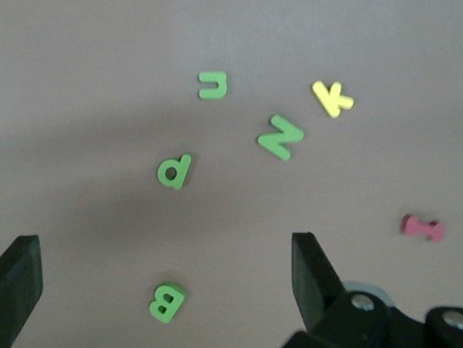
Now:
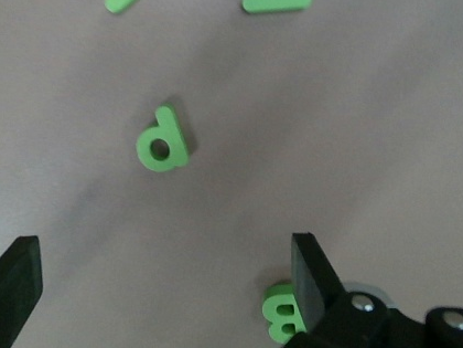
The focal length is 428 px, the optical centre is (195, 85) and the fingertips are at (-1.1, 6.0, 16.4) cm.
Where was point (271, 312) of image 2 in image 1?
[160, 296]
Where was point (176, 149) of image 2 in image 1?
[180, 177]
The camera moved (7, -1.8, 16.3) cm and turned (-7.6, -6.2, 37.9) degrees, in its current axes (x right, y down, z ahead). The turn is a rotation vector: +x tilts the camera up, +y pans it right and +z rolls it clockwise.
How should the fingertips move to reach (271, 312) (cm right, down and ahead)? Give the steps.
Match in image 1: (160, 296)
Lens distortion: small
Corrected for the turn = (160, 296) rotated by (7.6, 6.2, -37.9) degrees = (318, 199)
Disparity in y = 199 − 312 = -113 px
Pixels from centre = 199 − 85 = 114 px
Depth = (focal length × move down − pixels from centre × move ahead) ÷ disparity = (428 × (-1.8) − 114 × 16.3) ÷ (-113) = (-770.4 − 1858.2) ÷ (-113) = -2628.6 ÷ (-113) = 23.3 cm
Right of the camera = (x − centre x) × depth ÷ focal length = (271 − 195) × 23.3 ÷ 428 = 4.1 cm
Down from the camera = (y − centre y) × depth ÷ focal length = (312 − 85) × 23.3 ÷ 428 = 12.4 cm
Offset = (right, down, depth) − fingertips = (4.1, 12.4, 23.3) − (-1.1, 6.0, 16.4) = (5.2, 6.4, 6.9) cm
Between the fingers? no
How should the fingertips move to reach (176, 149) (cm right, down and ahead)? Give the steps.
Match in image 1: (180, 177)
Lens distortion: small
Corrected for the turn = (180, 177) rotated by (7.6, 6.2, -37.9) degrees = (264, 99)
Disparity in x = 264 − 176 = 88 px
Pixels from centre = 264 − 195 = 69 px
Depth = (focal length × move right − pixels from centre × move ahead) ÷ disparity = (428 × 7 − 69 × 16.3) ÷ 88 = (2996 − 1124.7) ÷ 88 = 1871.3 ÷ 88 = 21.3 cm
Right of the camera = (x − centre x) × depth ÷ focal length = (176 − 195) × 21.3 ÷ 428 = -0.9 cm
Down from the camera = (y − centre y) × depth ÷ focal length = (149 − 85) × 21.3 ÷ 428 = 3.2 cm
Offset = (right, down, depth) − fingertips = (-0.9, 3.2, 21.3) − (-1.1, 6.0, 16.4) = (0.2, -2.8, 4.9) cm
Between the fingers? no
